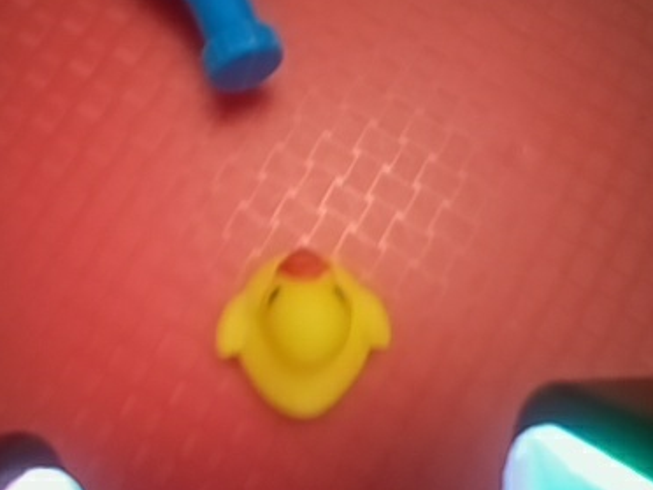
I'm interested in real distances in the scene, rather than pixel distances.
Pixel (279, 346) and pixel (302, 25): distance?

They're about 7.8 centimeters apart.

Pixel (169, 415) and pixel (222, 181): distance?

They're about 5.5 centimeters apart.

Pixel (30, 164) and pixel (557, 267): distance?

They're about 12.8 centimeters apart.

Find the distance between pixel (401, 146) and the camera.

Close to 14.1 centimeters.

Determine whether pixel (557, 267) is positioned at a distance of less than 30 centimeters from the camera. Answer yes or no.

yes

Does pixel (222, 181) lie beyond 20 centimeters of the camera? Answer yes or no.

no

